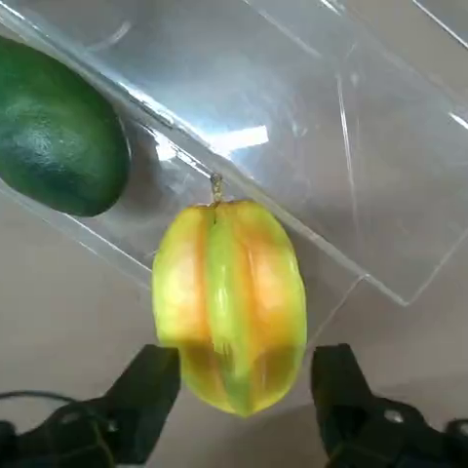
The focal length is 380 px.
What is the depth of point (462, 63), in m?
0.23
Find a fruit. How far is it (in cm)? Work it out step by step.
Position in the image: (45, 131)
Edges: (5, 181), (63, 64)
Span in pixels = sqrt((63 - 5)**2 + (181 - 64)**2) = 131 px
True span ~ 5.5 cm
Depth = focal length * true span / span in pixels = 380 * 5.5 / 131 = 16.0 cm
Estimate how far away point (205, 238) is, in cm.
16.5
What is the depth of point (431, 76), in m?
0.23
